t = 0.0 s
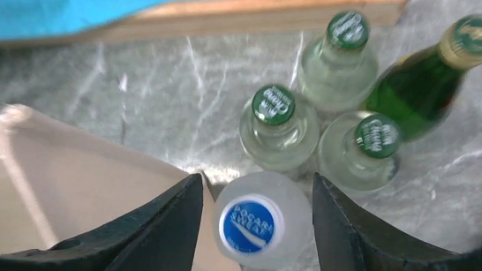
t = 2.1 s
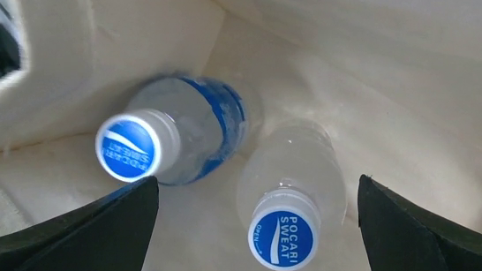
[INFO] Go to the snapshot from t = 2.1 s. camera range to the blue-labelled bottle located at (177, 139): 16 cm
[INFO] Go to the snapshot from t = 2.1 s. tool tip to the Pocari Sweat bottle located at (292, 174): 3 cm
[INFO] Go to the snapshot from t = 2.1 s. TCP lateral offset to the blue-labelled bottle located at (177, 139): 4 cm to the left
